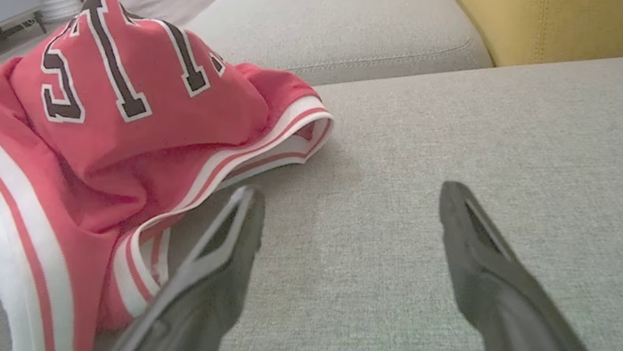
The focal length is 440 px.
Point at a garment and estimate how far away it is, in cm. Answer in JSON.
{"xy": [113, 125], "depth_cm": 20.2}
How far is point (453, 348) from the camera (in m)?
0.17
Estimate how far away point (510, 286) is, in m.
0.08
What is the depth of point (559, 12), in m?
0.51
